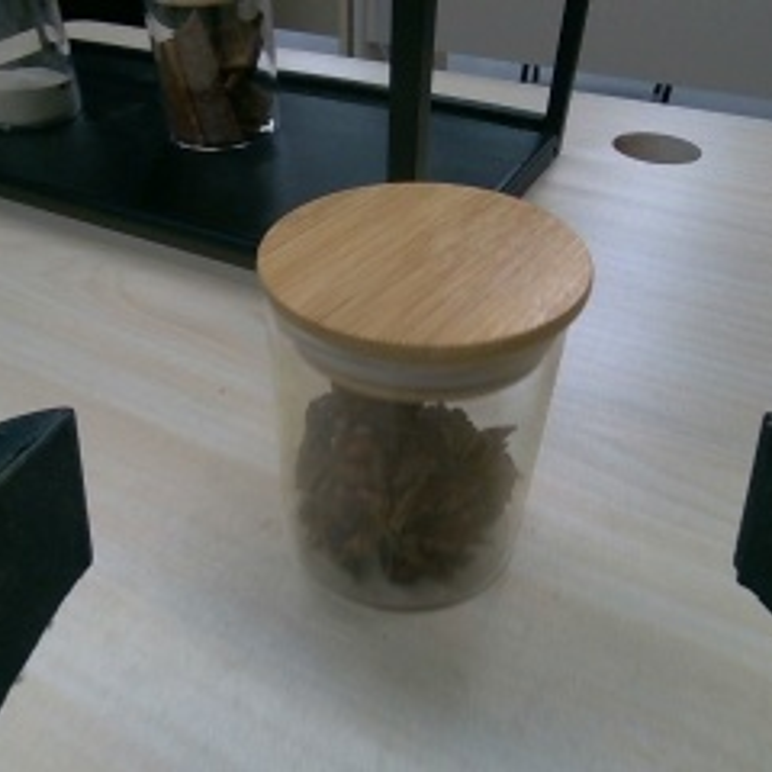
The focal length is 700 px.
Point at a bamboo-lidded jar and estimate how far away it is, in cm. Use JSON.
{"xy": [426, 278], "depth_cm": 13.5}
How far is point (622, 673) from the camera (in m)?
0.162
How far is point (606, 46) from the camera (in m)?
1.491
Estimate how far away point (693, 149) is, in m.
0.404
